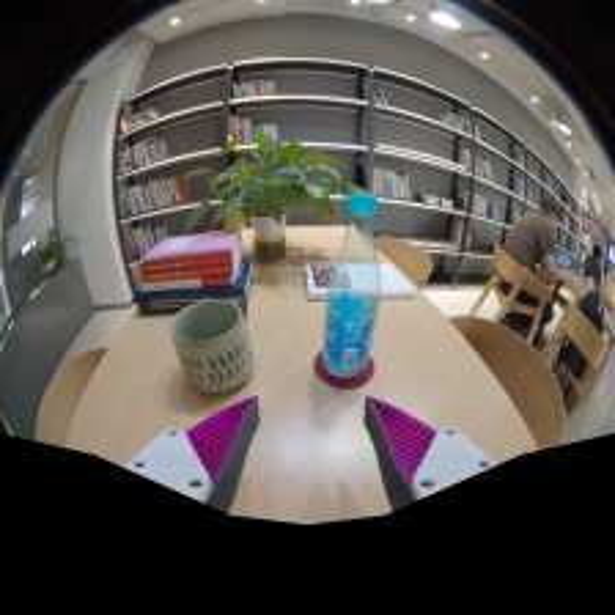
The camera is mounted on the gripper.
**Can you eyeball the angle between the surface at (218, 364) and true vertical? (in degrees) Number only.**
1

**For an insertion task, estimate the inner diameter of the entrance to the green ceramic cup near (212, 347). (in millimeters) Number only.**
89

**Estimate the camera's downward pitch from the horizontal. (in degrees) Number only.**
32

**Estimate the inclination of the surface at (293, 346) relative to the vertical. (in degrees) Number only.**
90

